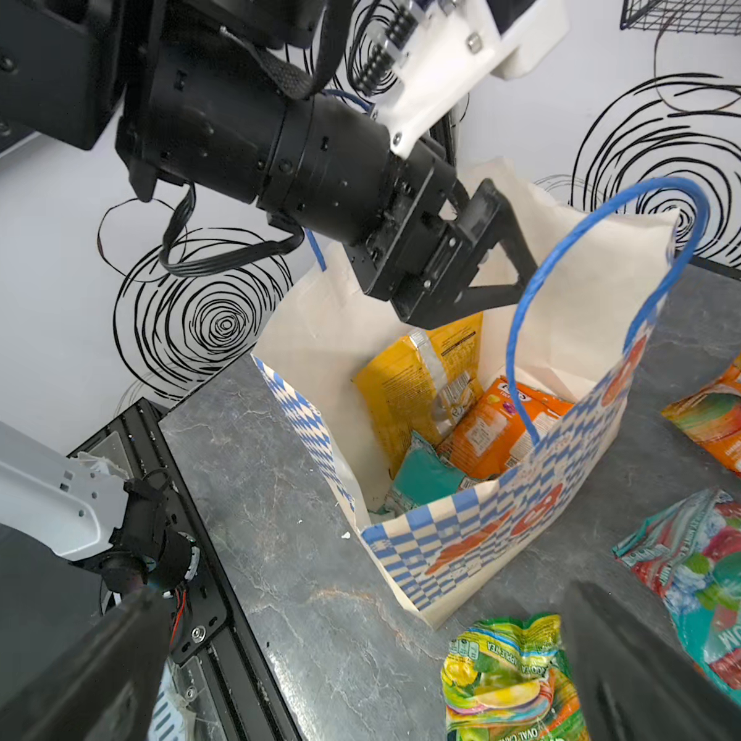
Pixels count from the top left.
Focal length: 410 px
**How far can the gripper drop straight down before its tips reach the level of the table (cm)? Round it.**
36 cm

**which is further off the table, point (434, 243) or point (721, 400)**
point (434, 243)

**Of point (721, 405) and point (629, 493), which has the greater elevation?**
point (721, 405)

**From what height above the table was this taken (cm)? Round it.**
46 cm

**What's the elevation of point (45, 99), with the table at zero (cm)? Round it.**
44 cm

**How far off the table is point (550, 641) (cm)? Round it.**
4 cm

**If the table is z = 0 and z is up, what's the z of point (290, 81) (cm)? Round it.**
41 cm

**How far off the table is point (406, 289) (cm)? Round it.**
33 cm

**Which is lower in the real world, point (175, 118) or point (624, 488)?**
point (624, 488)

